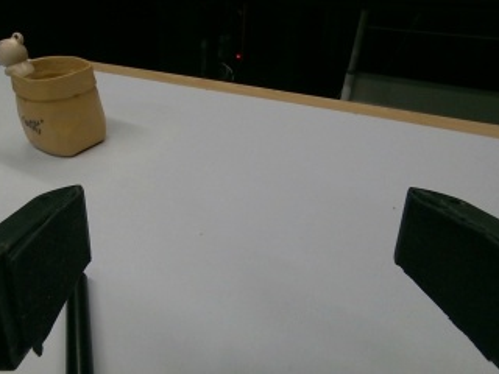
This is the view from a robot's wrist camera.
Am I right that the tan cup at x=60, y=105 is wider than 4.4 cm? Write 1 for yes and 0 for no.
1
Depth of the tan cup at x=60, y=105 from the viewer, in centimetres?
approx. 29.8 cm
